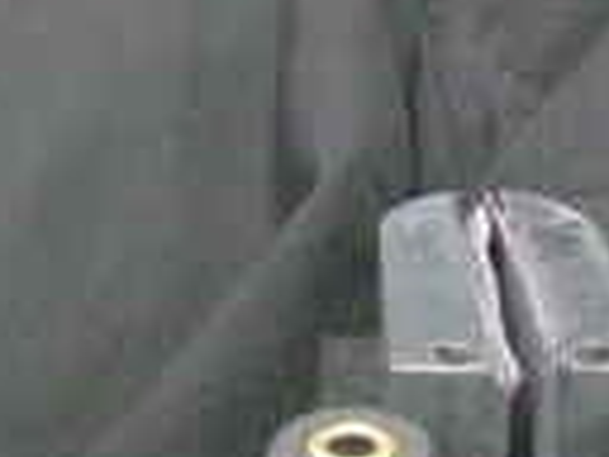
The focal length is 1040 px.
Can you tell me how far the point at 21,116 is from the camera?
16.0 centimetres

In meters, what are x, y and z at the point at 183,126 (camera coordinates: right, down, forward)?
(-0.018, -0.016, 0.158)

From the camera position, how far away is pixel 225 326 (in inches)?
4.72

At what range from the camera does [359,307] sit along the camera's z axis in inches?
5.03

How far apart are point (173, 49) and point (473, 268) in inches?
3.33

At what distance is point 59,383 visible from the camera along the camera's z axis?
141 millimetres

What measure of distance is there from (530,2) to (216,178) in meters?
0.060

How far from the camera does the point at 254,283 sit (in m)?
0.124

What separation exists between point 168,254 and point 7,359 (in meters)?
0.026

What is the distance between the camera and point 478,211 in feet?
0.377

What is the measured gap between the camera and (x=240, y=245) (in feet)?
0.484

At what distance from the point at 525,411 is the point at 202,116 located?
86mm

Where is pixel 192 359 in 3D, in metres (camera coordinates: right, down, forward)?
(-0.012, 0.015, 0.117)

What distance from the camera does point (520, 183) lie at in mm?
141

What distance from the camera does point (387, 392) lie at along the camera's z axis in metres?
0.082

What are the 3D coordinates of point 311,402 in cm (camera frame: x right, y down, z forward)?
(0.1, 2.0, 11.8)
